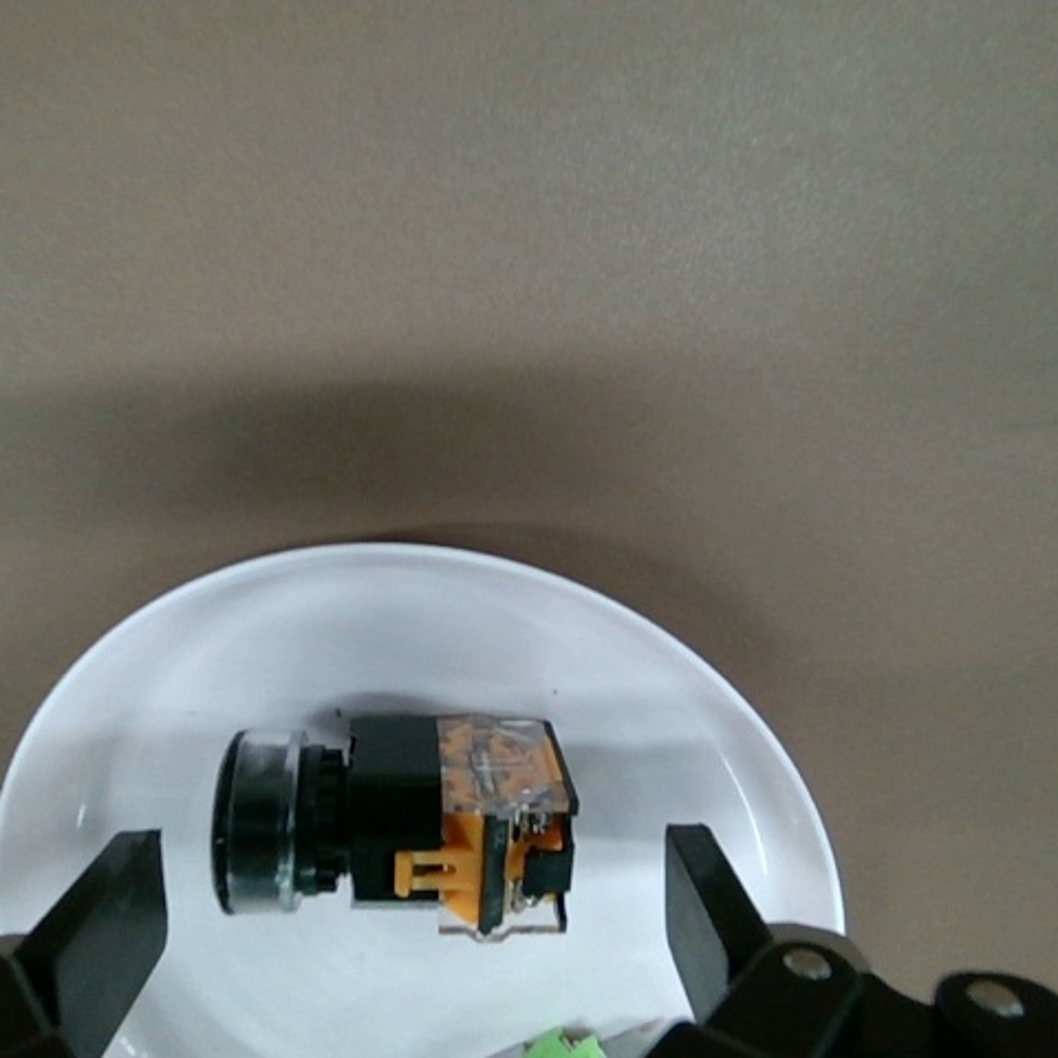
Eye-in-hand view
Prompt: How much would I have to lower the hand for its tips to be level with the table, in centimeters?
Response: The drop is 2.9 centimetres.

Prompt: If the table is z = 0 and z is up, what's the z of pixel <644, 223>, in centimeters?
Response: It's 0.0 centimetres up.

